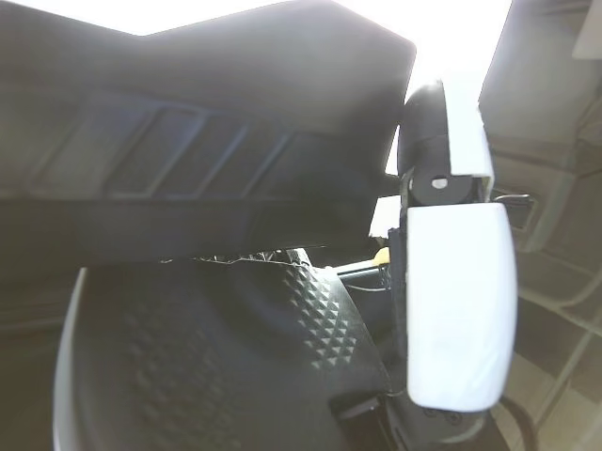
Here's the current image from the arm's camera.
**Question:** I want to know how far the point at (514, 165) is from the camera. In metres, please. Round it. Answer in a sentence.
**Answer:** In camera coordinates, the point at (514, 165) has a depth of 1.82m.

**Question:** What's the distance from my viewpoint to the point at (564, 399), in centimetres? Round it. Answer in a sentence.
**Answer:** Looking through the camera, the point at (564, 399) is about 183cm away.

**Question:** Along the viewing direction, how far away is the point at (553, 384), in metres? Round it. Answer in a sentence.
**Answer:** Looking through the camera, the point at (553, 384) is about 1.89m away.

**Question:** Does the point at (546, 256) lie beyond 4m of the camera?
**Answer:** No

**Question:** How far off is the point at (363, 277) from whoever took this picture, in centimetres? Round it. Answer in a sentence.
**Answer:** The point at (363, 277) appears at a camera distance of 50cm.

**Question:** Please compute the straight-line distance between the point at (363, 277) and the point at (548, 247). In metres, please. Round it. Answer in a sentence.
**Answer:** A straight line from the point at (363, 277) to the point at (548, 247) would be 1.90m long.

